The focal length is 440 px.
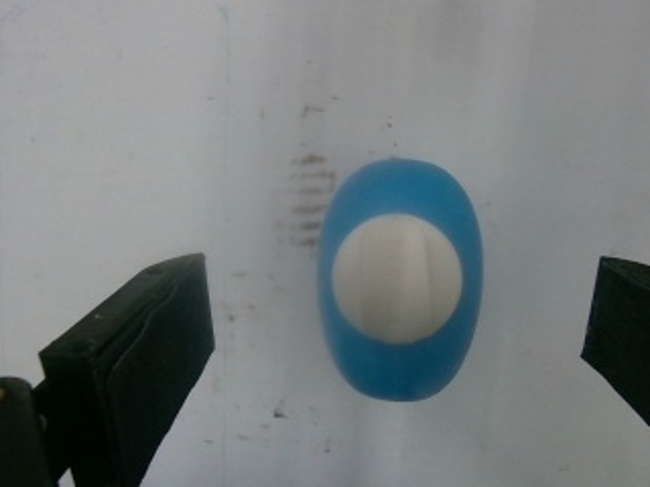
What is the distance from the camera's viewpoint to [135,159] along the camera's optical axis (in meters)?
0.327

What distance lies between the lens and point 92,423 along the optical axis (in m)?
0.065

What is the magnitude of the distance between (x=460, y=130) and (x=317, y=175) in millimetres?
99

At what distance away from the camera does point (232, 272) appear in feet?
1.042

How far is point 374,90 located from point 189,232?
0.535 ft

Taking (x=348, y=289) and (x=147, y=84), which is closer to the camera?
(x=348, y=289)

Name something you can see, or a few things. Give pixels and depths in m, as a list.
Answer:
- round white cap [395,276]: 0.103 m

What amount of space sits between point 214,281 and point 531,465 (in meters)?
0.252

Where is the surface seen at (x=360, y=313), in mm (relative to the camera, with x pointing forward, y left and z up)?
(110, -9, -17)

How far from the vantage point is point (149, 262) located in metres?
0.330

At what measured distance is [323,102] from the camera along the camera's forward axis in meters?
0.301

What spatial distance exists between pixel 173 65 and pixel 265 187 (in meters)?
0.109

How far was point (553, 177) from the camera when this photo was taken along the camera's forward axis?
27.7cm

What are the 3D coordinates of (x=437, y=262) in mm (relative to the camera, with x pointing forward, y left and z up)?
(103, -27, -5)

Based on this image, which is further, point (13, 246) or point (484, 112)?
point (13, 246)

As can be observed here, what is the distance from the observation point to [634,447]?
0.274m

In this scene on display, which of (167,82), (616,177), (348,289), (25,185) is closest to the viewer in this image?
(348,289)

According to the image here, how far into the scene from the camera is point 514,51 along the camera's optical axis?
0.277 m
